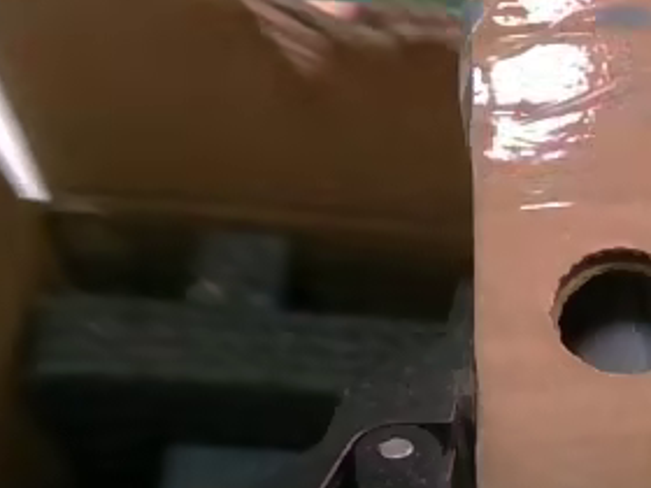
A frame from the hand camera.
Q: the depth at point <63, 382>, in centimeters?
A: Maybe 47.4cm.
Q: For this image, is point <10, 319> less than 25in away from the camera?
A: yep
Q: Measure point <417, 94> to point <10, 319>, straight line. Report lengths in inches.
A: About 8.3in, straight-line.
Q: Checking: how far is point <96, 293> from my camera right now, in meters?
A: About 0.540m from the camera.
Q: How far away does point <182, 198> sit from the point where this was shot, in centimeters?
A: Somewhere near 47.2cm.
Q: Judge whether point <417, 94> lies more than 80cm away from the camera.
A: nope
